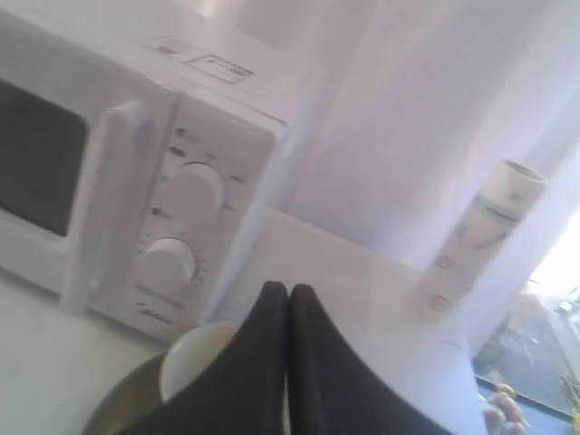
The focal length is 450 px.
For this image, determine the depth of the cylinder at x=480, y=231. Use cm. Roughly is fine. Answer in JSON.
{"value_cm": 61}
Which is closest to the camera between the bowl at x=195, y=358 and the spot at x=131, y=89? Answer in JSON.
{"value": "spot at x=131, y=89"}
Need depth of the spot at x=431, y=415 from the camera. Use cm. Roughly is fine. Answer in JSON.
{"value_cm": 52}
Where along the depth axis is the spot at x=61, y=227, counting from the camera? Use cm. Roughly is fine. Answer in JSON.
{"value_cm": 41}
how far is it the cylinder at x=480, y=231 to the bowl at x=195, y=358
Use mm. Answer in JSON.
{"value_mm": 410}
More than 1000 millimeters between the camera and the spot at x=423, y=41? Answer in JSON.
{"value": false}
